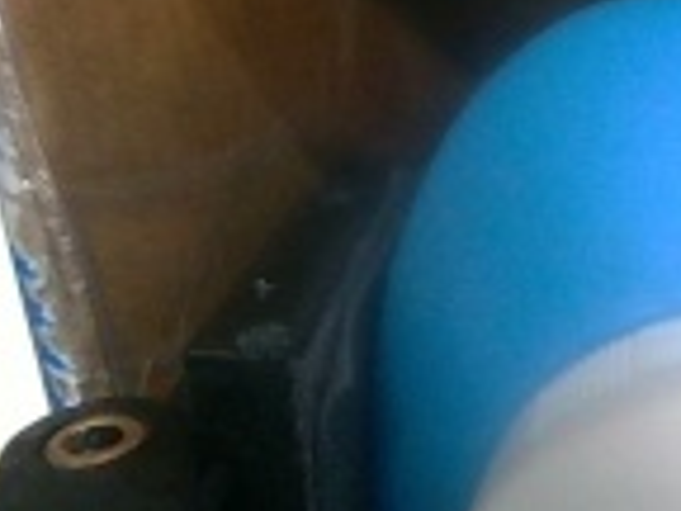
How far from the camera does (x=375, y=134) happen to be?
0.151 meters

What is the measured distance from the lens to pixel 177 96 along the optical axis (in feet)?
0.337

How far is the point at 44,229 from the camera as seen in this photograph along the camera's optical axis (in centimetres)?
8.5

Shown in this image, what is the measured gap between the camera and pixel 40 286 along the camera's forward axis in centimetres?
8.6

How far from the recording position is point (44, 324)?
0.284 ft

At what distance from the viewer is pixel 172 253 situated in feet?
0.265

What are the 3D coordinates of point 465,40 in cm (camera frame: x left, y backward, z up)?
(-2.7, -21.8, 4.6)

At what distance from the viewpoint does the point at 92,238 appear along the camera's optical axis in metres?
0.088

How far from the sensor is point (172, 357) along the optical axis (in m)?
0.080

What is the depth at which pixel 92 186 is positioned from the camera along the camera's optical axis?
0.089 metres
